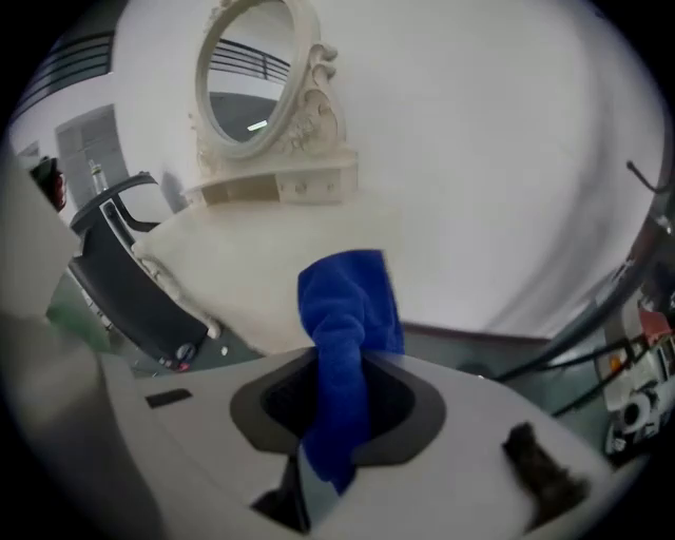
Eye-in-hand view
Give the depth of the blue cloth at pixel (348,310) relative to the camera.
10.1 cm.
Less than 60 cm from the camera: is that where the spot at pixel (444,136) is? Reply YES or NO.
YES.
Kindly provide the distance between the spot at pixel (440,142) and the spot at pixel (382,151).
13.6 cm.
